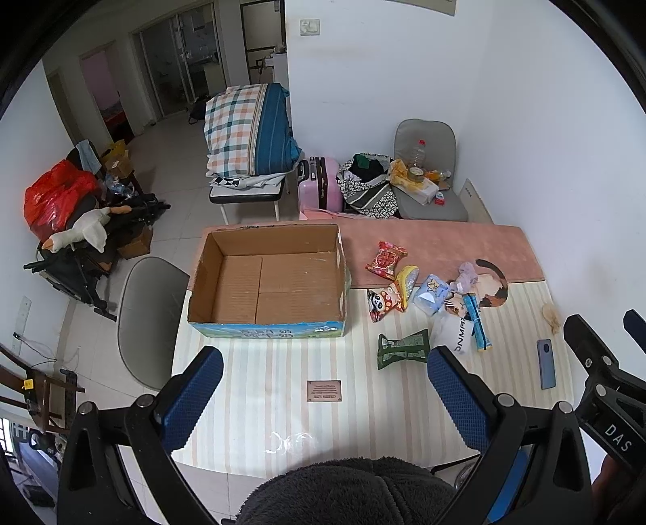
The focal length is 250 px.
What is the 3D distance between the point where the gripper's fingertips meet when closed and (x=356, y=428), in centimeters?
43.7

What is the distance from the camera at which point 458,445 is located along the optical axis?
404 mm

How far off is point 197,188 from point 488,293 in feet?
7.35

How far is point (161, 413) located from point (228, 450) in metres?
0.51

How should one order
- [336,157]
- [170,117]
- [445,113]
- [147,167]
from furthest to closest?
[170,117] → [147,167] → [336,157] → [445,113]

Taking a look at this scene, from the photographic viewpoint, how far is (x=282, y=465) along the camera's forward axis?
1.326 ft

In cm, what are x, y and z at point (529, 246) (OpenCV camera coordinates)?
(79.0, -10.8, 69.8)

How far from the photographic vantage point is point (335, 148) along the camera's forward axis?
4.246 feet

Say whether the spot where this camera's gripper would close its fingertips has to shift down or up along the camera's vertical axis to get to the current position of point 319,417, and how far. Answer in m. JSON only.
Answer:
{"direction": "down", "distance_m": 0.268}

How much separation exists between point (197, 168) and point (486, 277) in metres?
2.52

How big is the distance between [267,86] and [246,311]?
127.2 cm

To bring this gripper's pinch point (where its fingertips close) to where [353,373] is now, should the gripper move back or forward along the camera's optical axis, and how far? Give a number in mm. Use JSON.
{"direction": "forward", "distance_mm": 383}

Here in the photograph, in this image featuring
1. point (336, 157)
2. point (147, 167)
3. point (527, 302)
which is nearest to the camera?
point (527, 302)

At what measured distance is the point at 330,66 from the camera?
860 millimetres

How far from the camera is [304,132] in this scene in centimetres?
120.3

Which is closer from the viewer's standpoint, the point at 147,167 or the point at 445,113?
the point at 445,113

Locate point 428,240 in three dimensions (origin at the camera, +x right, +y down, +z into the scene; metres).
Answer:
(0.320, -0.103, 0.702)

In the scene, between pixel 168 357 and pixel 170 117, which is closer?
pixel 168 357

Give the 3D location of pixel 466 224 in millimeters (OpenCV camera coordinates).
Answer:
(495, -175, 743)

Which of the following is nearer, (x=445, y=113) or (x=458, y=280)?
(x=458, y=280)

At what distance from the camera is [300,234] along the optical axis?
23.94 inches

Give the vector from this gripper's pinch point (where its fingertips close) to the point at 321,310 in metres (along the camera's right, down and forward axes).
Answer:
(-0.002, 0.050, 0.454)

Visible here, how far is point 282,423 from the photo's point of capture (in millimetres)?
455

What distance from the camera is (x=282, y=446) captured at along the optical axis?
428 mm

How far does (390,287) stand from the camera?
580 mm

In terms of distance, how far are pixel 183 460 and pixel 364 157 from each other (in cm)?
153.3

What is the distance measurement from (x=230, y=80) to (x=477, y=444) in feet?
14.02
